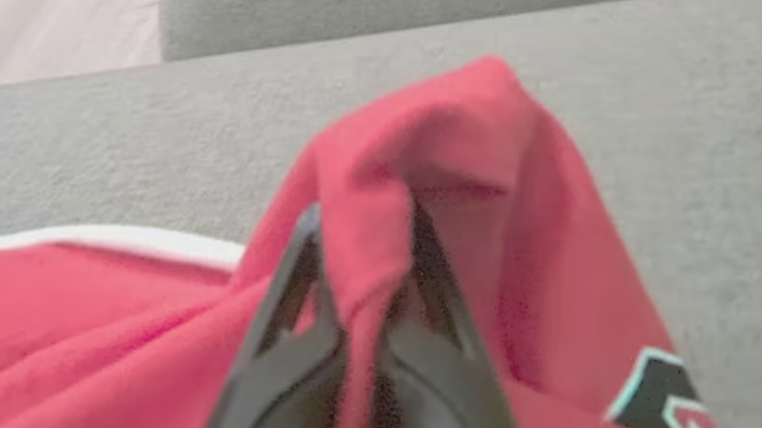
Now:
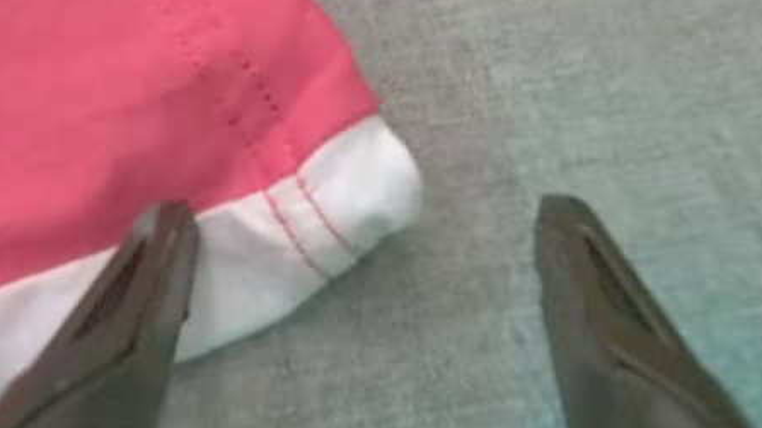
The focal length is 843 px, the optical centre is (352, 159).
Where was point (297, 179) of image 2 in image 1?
out of view
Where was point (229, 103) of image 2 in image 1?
out of view
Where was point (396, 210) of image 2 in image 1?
out of view
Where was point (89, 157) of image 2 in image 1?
out of view
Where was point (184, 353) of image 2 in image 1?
out of view
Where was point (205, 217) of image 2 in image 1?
out of view
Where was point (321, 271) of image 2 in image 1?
out of view
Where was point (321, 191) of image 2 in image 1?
out of view
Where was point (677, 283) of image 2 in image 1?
out of view
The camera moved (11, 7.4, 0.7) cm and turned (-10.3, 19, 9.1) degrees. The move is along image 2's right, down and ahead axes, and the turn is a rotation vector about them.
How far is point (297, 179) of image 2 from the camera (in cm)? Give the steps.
Same point in image 1: out of view, so can't triangulate
Depth ~ 10.9 cm
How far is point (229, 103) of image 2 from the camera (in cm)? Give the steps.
Same point in image 1: out of view, so can't triangulate
Depth ~ 11.3 cm
